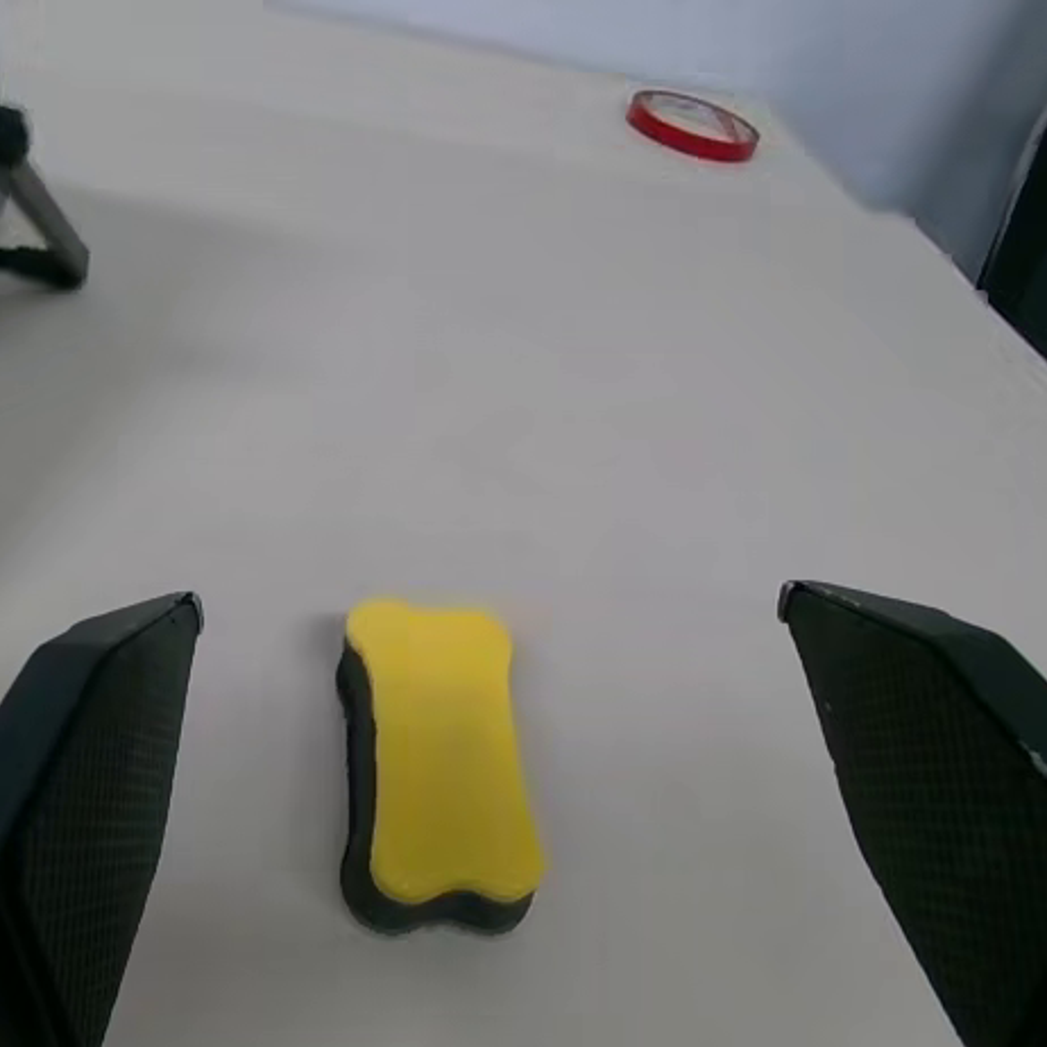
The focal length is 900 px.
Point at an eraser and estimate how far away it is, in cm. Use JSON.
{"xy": [443, 764], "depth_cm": 18.2}
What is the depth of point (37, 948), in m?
0.062
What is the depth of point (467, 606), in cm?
23.6
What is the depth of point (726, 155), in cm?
53.2
